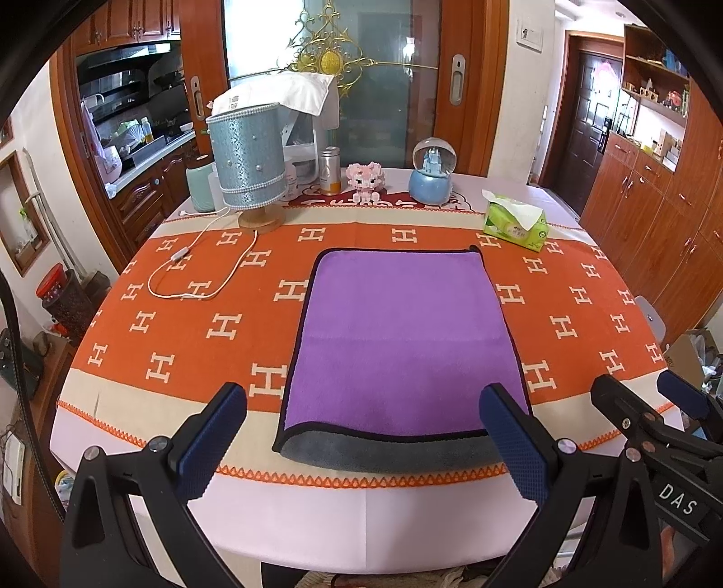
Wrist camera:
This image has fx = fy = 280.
Prompt: The orange patterned tablecloth seen at (180, 325): less than 8 inches from camera?
Response: No.

Prompt: Give me the depth of the spot at pixel (259, 303). Answer in a sentence.
Response: The camera sees the spot at pixel (259, 303) at a depth of 15.6 inches.

Prompt: Let me check the distance from the spot at pixel (411, 456) to the blue-grey lamp seen at (246, 149). Answer in a sentence.
Response: The distance from the spot at pixel (411, 456) to the blue-grey lamp seen at (246, 149) is 19.3 inches.

